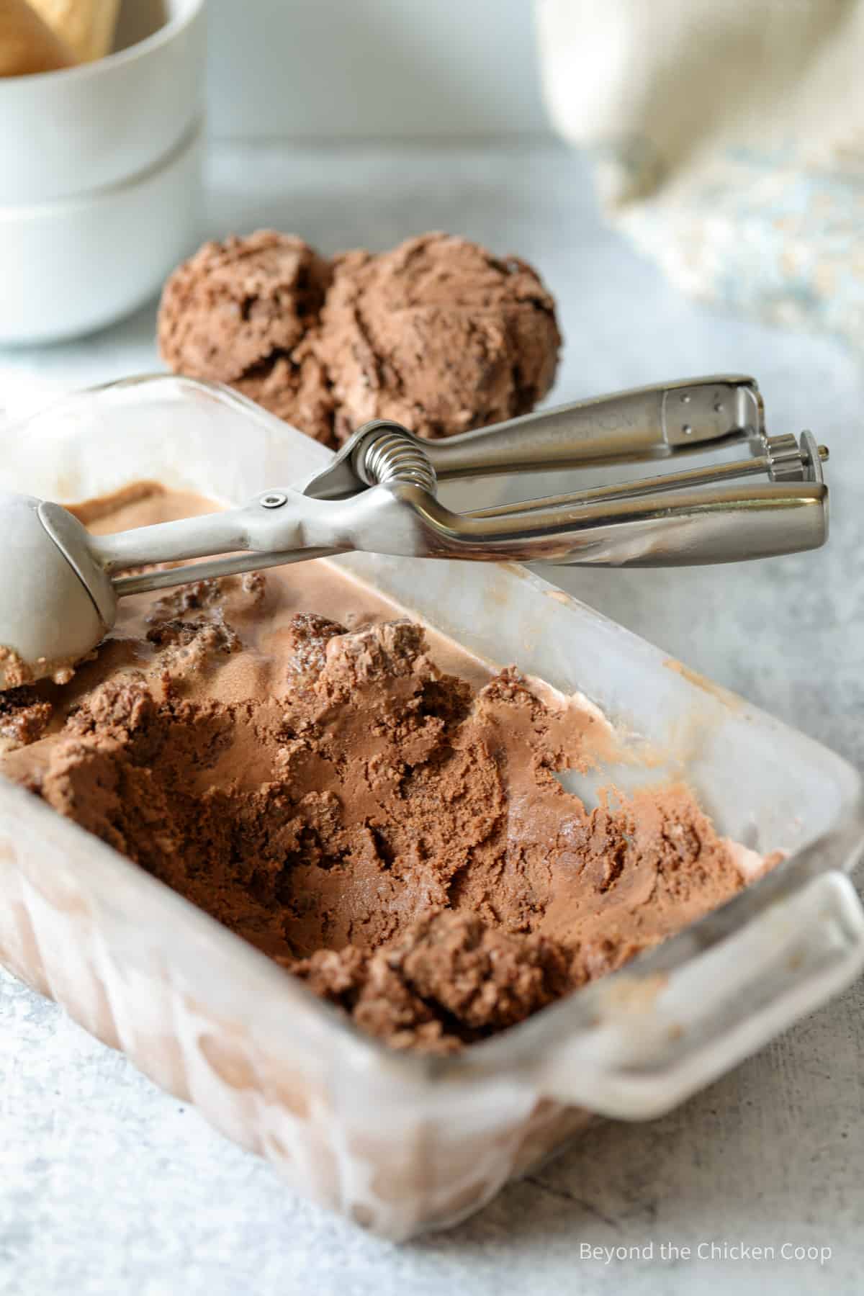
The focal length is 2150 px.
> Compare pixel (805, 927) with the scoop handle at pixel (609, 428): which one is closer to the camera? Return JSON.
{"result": "pixel (805, 927)"}
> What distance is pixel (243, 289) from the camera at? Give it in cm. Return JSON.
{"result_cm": 61.0}
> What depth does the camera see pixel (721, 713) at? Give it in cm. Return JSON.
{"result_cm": 48.6}
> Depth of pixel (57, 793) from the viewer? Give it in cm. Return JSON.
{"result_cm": 45.7}
